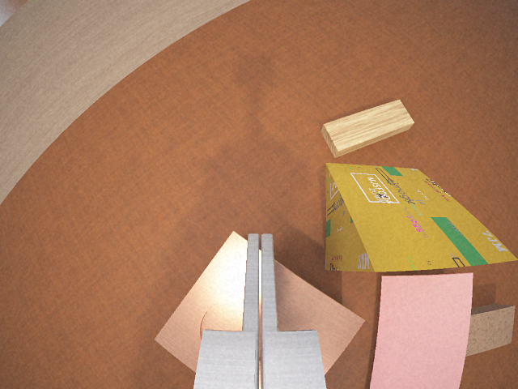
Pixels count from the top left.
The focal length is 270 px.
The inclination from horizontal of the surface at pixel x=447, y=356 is 34 deg.
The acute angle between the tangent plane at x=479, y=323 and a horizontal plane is 0 deg.
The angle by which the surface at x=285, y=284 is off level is 0 deg.
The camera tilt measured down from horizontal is 74 deg.
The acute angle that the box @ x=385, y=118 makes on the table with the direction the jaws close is 22 deg.
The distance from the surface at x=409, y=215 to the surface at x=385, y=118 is 14 centimeters.
